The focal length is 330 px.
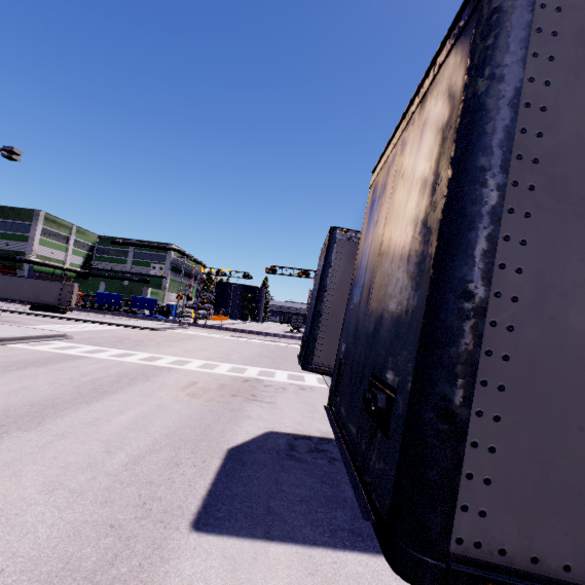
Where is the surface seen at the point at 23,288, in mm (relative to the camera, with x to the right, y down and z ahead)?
(-29531, -483, 35226)

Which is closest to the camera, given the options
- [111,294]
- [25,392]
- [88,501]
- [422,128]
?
[422,128]

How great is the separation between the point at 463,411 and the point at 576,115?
4.43ft

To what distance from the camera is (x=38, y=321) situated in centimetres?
2661

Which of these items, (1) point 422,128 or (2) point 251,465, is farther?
(2) point 251,465

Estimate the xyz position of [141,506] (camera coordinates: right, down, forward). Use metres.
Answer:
(-2.03, 2.86, 4.42)

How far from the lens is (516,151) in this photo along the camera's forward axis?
142 cm

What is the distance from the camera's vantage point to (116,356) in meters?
15.3

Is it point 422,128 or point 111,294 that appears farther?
point 111,294

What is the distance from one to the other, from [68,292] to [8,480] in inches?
1480

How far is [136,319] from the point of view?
4174 cm

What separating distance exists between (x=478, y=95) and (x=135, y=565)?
16.0ft

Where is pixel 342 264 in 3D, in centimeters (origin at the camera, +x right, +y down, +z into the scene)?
(97, -55, 642)

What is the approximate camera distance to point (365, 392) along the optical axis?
2.02 metres

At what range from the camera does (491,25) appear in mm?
1519

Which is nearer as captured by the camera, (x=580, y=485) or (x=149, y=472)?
(x=580, y=485)

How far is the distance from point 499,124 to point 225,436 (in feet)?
24.3

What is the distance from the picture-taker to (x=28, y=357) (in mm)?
12605

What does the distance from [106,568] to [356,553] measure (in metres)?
2.79

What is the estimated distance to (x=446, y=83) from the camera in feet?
6.25

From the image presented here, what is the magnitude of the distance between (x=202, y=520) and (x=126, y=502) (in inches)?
42.8

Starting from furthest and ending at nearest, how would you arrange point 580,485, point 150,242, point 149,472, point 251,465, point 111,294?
point 150,242
point 111,294
point 251,465
point 149,472
point 580,485

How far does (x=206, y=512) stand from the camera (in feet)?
14.7
